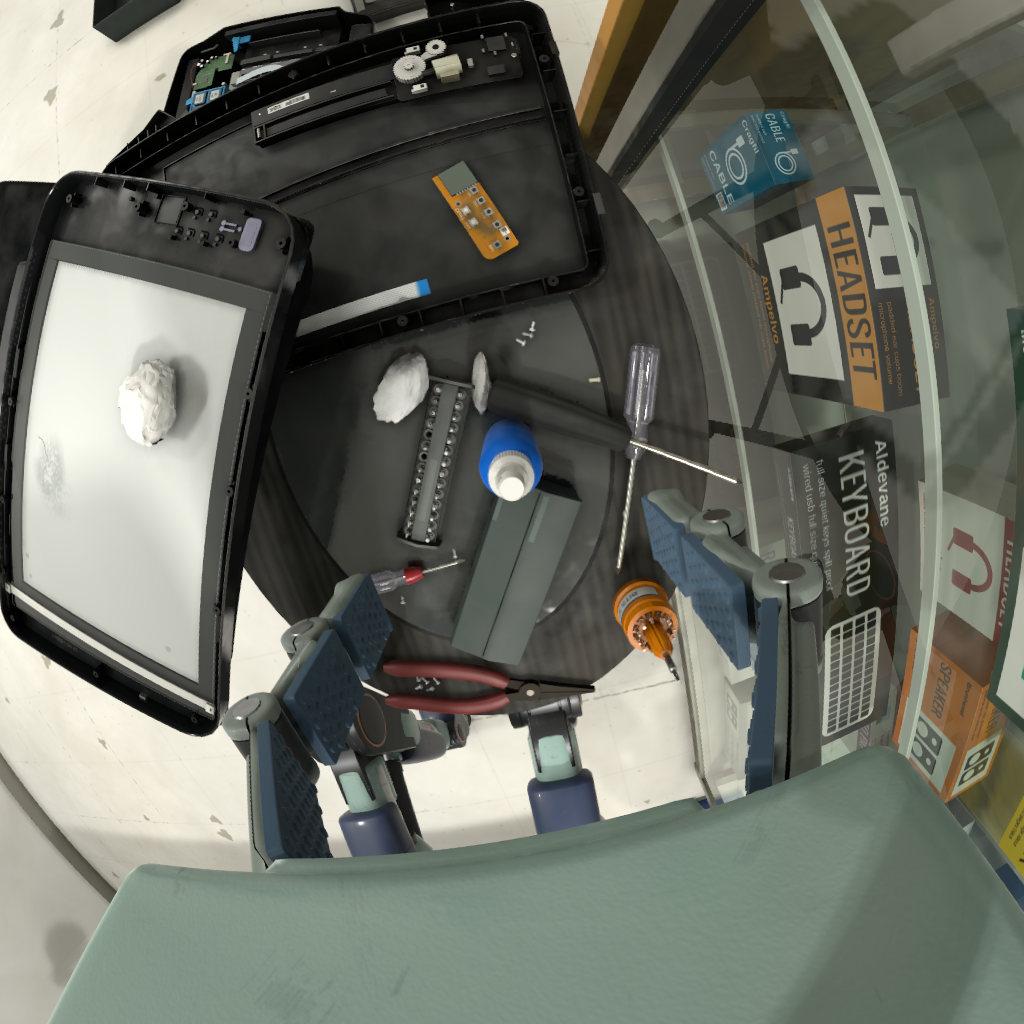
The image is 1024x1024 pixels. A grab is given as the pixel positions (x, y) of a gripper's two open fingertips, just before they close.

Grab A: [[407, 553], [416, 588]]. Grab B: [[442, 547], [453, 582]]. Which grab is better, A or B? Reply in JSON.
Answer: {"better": "A", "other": "blocked"}

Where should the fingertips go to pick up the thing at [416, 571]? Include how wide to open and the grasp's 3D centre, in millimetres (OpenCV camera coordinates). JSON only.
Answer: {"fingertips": [[420, 554], [425, 587]], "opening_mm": 33, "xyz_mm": [-80, 53, 466]}

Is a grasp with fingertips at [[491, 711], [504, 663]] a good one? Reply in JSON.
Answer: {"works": true}

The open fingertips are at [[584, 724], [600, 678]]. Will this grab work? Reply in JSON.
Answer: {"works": false, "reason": "off_balance"}

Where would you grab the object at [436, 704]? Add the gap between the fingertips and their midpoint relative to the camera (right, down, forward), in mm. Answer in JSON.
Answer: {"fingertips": [[474, 716], [486, 655]], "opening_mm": 79, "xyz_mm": [-32, 177, 506]}

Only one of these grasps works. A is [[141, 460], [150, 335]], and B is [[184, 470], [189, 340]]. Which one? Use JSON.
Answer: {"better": "A", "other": "slips"}

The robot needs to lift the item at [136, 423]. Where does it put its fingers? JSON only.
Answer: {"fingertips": [[120, 381], [198, 425]]}

